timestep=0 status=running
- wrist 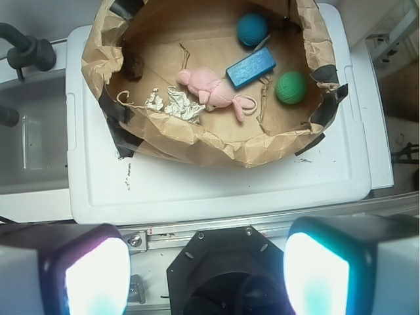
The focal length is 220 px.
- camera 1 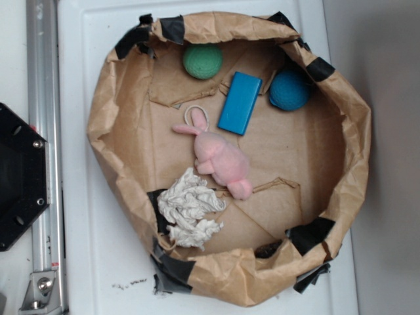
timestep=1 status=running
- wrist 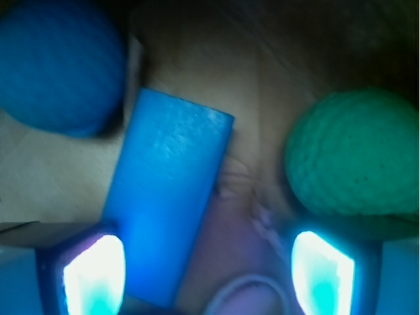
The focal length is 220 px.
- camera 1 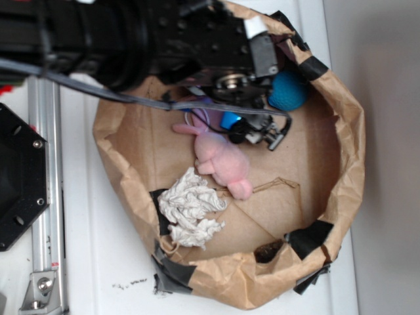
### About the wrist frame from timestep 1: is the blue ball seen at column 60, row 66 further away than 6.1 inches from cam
No

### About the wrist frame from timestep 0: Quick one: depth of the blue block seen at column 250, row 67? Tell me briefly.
It's roughly 11.6 inches from the lens.

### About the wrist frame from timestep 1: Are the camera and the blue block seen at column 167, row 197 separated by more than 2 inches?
Yes

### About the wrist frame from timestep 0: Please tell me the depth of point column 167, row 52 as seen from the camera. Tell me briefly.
It's about 12.4 inches away.

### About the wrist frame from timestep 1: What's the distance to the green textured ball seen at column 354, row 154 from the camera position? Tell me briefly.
I'd estimate 3.1 inches.

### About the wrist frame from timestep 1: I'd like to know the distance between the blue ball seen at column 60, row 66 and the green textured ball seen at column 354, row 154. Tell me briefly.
Just about 4.5 inches.

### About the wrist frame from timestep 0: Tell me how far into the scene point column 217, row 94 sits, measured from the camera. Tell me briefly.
It's 11.6 inches away.

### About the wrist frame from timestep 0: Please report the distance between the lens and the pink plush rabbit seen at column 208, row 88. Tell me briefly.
Roughly 11.5 inches from the viewpoint.

